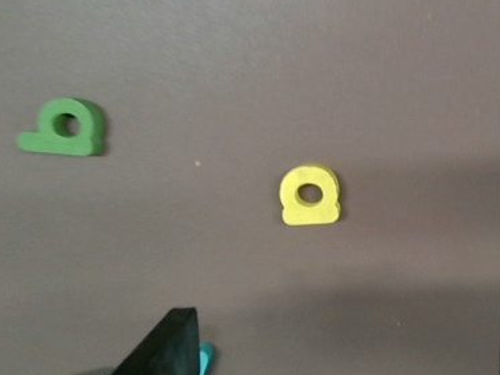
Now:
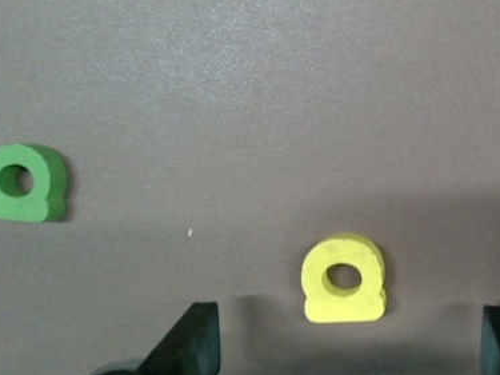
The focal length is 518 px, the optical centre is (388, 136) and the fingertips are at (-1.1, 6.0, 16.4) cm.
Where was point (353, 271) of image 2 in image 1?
[317, 189]
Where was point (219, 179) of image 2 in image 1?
[218, 124]
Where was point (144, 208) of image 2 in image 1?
[163, 146]
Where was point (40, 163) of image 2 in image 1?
[85, 112]
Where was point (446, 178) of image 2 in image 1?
[382, 124]
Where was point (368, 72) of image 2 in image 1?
[327, 47]
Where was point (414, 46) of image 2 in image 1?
[360, 28]
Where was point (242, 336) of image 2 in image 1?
[237, 237]
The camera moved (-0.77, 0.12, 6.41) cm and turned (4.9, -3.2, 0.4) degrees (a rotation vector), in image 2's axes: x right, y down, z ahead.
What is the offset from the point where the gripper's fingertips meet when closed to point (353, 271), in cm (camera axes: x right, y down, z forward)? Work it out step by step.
Match in image 1: (317, 189)
Lens distortion: small
With the camera's turn undone = (317, 189) rotated by (-4.9, 3.2, -0.4) degrees = (346, 234)
Parallax in y = 234 − 271 = -37 px
Pixels from centre = 234 − 136 = 98 px
Depth = (focal length × move down − pixels from centre × move ahead) ÷ parallax = (518 × 0.12 − 98 × 6.41) ÷ (-37) = (62.16 − 628.18) ÷ (-37) = -566.02 ÷ (-37) = 15.3 cm
Right of the camera = (x − centre x) × depth ÷ focal length = (353 − 388) × 15.3 ÷ 518 = -1.0 cm
Down from the camera = (y − centre y) × depth ÷ focal length = (271 − 136) × 15.3 ÷ 518 = 4.0 cm
Offset = (right, down, depth) − fingertips = (-1.0, 4.0, 15.3) − (-1.1, 6.0, 16.4) = (0.1, -2.0, -1.1) cm
Would closing now pinch that exact spot? no
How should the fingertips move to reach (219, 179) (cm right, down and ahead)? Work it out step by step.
Match in image 1: (218, 124)
Lens distortion: small
With the camera's turn undone = (218, 124) rotated by (-4.9, 3.2, -0.4) degrees = (249, 169)
Parallax in x = 249 − 219 = 30 px
Pixels from centre = 249 − 388 = -139 px
Depth = (focal length × move right − pixels from centre × move ahead) ÷ parallax = (518 × (-0.77) − (-139) × 6.41) ÷ 30 = (-398.86 − (-890.99)) ÷ 30 = 492.13 ÷ 30 = 16.4 cm
Right of the camera = (x − centre x) × depth ÷ focal length = (219 − 388) × 16.4 ÷ 518 = -5.4 cm
Down from the camera = (y − centre y) × depth ÷ focal length = (179 − 136) × 16.4 ÷ 518 = 1.4 cm
Offset = (right, down, depth) − fingertips = (-5.4, 1.4, 16.4) − (-1.1, 6.0, 16.4) = (-4.3, -4.6, 0.0) cm
Would closing now pinch that exact spot? no
